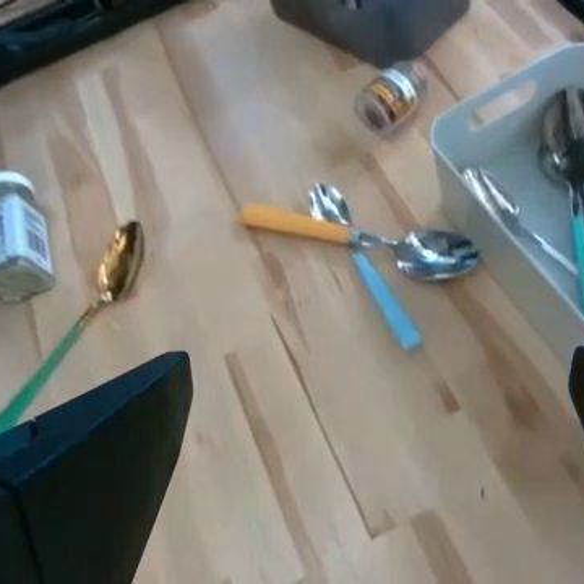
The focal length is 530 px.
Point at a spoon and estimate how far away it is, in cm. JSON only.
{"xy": [125, 253], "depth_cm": 41.0}
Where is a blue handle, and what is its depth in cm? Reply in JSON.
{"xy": [403, 326], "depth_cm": 35.7}
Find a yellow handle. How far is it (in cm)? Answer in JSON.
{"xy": [270, 218], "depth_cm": 41.6}
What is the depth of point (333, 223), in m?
0.406
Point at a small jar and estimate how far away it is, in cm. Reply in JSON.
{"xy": [388, 99], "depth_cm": 41.9}
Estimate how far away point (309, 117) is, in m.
0.472
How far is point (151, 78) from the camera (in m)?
0.532
